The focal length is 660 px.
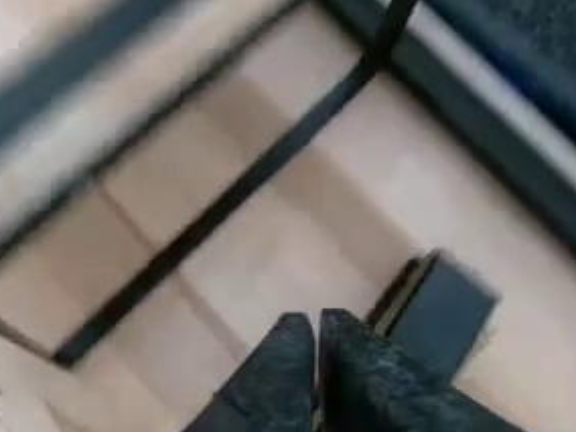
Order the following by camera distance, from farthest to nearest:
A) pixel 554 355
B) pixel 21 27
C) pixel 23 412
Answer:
pixel 554 355 > pixel 23 412 > pixel 21 27

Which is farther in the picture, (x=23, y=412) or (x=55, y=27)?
(x=23, y=412)

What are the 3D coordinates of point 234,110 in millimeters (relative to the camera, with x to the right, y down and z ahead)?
(-26, -50, 314)

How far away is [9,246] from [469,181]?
0.238 meters

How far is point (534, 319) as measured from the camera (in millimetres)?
306

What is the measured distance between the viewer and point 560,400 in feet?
0.970

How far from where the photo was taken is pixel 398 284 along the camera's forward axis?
299 mm

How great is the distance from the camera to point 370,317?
0.961 ft

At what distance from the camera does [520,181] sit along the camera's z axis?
31.0 centimetres

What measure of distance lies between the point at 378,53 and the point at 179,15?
18.6 centimetres

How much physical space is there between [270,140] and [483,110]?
0.102 m

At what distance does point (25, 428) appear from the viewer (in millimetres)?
255

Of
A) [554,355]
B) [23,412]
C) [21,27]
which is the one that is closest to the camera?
[21,27]

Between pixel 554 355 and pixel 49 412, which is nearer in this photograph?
pixel 49 412

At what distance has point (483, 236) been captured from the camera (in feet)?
1.032

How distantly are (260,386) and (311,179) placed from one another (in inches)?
9.31

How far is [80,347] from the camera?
268 millimetres

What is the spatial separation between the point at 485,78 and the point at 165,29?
0.697 ft

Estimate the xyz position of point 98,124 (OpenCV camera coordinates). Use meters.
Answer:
(-0.042, -0.020, 0.144)

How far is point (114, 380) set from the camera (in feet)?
0.876

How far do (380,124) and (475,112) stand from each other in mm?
44

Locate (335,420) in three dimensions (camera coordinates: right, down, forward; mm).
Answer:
(6, 28, 91)
